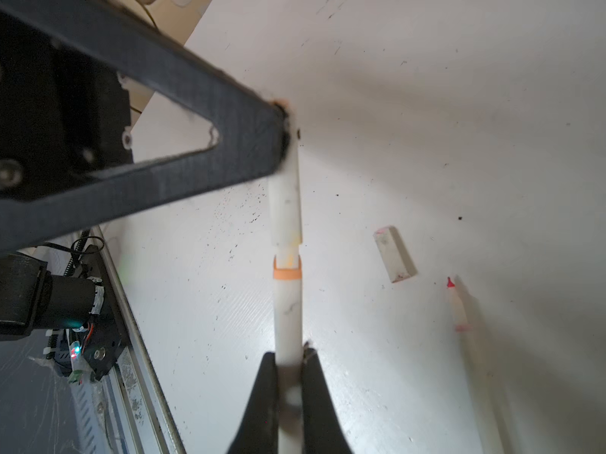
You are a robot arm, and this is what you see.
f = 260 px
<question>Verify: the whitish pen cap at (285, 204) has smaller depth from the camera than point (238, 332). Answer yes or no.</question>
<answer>yes</answer>
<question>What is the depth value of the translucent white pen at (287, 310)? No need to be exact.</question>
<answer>~8 centimeters</answer>
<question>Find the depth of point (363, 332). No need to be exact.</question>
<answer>~19 centimeters</answer>
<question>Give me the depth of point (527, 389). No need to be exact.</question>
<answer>~15 centimeters</answer>
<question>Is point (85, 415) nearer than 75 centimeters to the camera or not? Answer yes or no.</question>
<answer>yes</answer>
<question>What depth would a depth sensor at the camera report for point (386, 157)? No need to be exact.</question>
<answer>~22 centimeters</answer>
